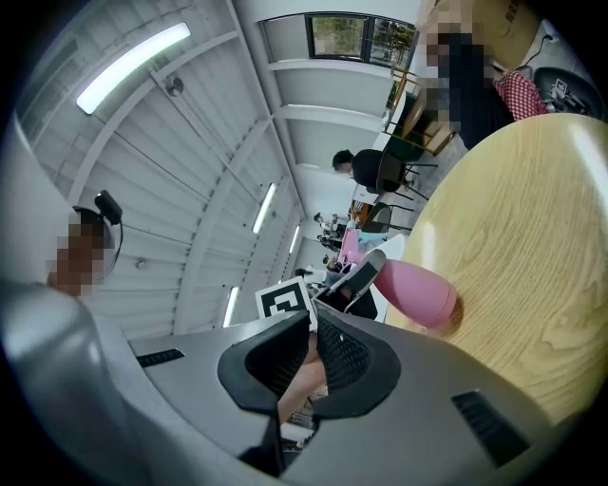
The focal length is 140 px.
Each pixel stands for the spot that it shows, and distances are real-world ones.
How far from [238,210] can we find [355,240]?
2.80 meters

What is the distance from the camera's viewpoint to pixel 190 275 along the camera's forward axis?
1649 mm

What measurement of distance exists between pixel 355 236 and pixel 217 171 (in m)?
2.35

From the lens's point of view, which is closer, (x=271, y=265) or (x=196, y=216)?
(x=196, y=216)

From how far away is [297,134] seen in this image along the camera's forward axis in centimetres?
276.0

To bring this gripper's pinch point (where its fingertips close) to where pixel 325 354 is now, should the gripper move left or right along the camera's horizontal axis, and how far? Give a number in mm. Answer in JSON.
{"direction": "right", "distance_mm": 18}

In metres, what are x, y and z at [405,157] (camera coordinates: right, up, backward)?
(1.279, 1.111, -1.543)

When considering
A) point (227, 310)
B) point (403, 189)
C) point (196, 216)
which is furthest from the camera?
point (227, 310)

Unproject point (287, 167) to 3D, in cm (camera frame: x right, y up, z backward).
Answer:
(-56.2, 189.6, -347.2)

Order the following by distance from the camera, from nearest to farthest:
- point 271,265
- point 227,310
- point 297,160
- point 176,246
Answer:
point 176,246
point 227,310
point 297,160
point 271,265

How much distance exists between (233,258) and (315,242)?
7.226 ft

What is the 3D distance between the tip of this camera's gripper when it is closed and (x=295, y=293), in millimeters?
49

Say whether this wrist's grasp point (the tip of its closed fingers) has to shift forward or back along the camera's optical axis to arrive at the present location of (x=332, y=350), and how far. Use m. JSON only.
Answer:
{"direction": "back", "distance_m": 0.025}

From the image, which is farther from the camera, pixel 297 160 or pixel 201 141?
pixel 297 160

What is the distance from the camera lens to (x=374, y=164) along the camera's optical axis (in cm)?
132.6

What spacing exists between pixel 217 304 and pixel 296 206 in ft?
10.71

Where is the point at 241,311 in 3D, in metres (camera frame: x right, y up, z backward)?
(-1.758, -1.873, -3.329)

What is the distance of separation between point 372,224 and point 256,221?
2121 mm

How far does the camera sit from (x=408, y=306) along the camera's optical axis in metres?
0.15

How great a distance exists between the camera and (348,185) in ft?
11.89

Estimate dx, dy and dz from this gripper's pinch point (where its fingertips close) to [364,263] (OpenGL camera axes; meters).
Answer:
(0.076, 0.024, -0.064)

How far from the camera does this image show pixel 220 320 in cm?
265.2

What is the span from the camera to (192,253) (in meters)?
1.70

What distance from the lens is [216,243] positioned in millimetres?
2207

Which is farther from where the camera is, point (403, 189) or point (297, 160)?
point (297, 160)

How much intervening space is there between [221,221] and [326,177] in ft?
9.13

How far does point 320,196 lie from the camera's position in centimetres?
439.7
